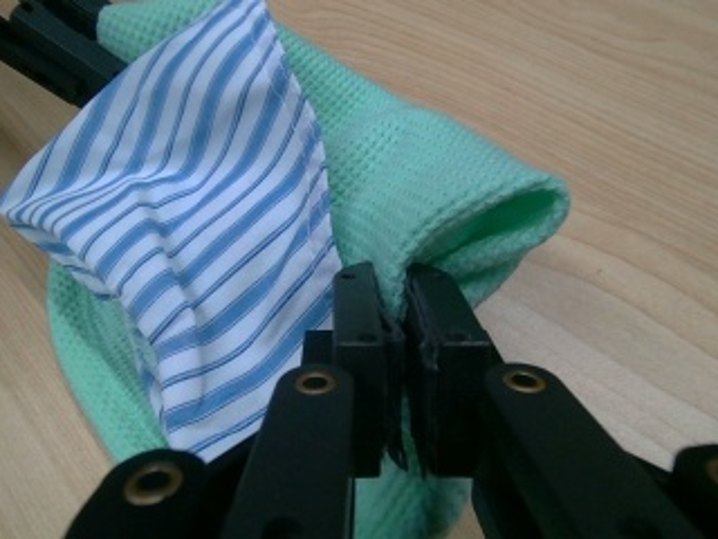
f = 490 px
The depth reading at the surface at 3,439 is 14.3 cm.
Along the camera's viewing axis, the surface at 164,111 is 12.0 cm out.
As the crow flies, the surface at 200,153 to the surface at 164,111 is 1.4 cm.
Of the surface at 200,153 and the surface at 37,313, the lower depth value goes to the surface at 200,153.
